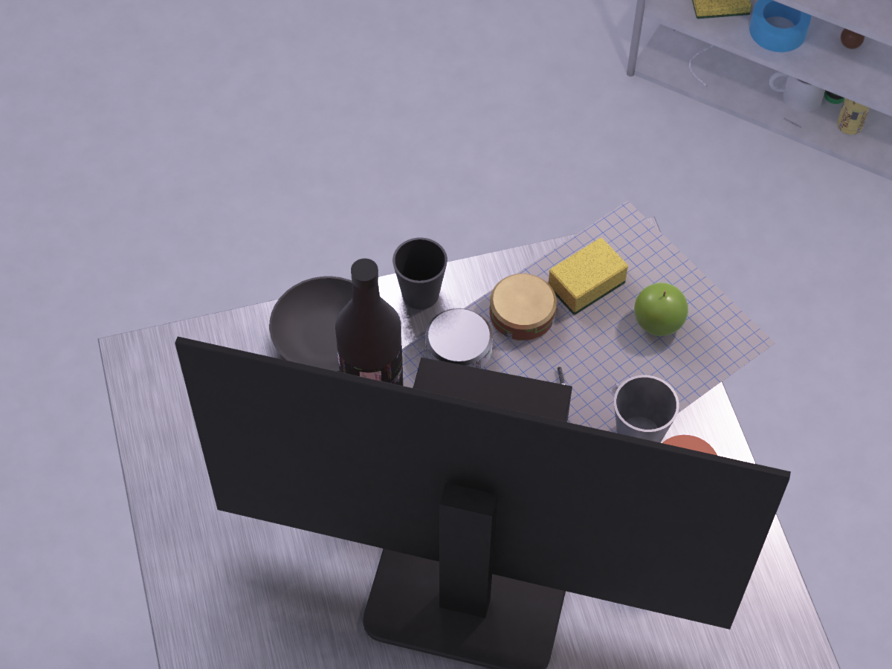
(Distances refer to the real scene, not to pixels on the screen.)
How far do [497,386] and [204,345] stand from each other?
0.50 meters

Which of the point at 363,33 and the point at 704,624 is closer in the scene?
the point at 704,624

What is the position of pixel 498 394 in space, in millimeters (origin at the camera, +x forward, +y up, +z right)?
(1995, -72, 63)

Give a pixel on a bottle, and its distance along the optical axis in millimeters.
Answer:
[369,330], 1879 millimeters

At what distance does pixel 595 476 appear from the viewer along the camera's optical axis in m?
1.62

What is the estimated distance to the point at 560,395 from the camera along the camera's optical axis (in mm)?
1994

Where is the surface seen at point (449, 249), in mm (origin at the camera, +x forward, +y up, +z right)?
(3298, 169, 7)

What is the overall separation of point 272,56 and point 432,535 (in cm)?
195.0

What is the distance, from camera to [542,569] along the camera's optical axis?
6.006 ft

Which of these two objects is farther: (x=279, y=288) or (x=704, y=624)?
(x=279, y=288)

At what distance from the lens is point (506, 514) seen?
173.8cm

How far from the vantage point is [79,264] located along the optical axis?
3.27 metres

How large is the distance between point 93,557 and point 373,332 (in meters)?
1.26

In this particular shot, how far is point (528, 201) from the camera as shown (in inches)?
132.36

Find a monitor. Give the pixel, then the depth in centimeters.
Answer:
[477,504], 169.5 centimeters

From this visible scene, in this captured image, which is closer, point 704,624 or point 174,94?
point 704,624

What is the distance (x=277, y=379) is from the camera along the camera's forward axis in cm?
161.3

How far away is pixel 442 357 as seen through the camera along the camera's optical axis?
2072mm

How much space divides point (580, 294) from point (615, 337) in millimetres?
72
